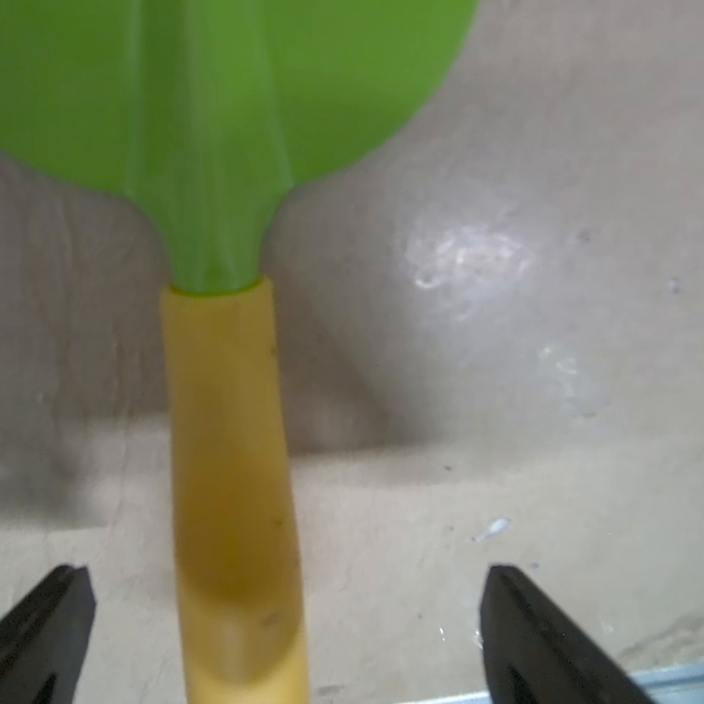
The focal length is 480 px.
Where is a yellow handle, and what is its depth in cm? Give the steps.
Position in the image: (247, 632)
Endpoints: (174, 527), (294, 518)
Span in the image = √((294 − 174)² + (527 − 518)²) = 120 px
Physical span ≈ 1.9 cm
Depth = focal length × physical span / span in the image = 480 × 1.9 / 120 = 7.6 cm
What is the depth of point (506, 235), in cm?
7.9
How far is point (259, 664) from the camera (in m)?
0.08
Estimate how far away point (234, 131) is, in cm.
6.3
